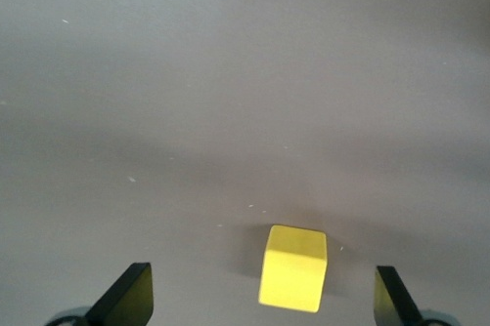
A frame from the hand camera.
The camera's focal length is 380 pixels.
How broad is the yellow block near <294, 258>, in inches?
1.9 in
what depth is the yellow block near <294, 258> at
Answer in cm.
29.8 cm
